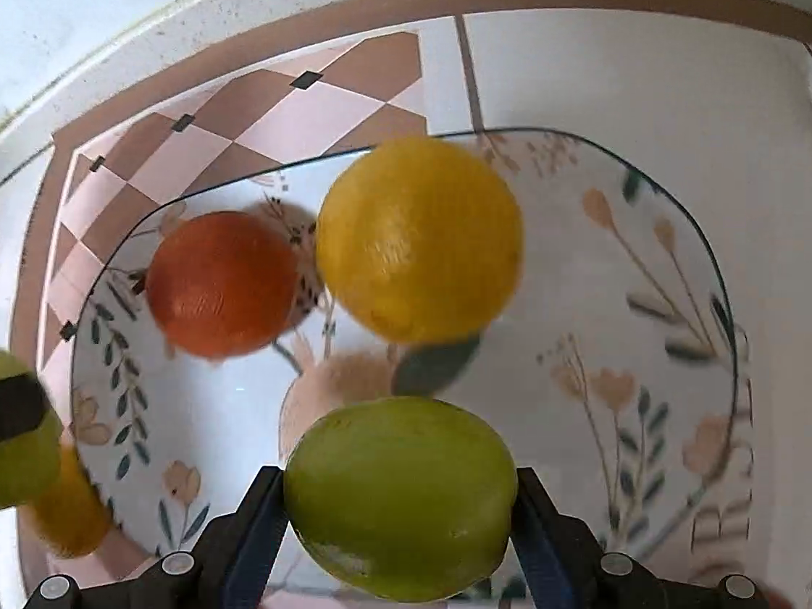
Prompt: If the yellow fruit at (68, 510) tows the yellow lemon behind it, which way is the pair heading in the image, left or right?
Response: Left.

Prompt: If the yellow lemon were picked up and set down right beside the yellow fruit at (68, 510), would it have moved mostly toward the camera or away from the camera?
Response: Away from the camera.

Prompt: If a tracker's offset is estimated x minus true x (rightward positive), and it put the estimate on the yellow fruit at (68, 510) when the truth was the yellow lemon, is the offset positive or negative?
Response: Negative.

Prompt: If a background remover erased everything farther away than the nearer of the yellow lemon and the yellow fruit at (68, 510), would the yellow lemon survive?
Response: Yes.

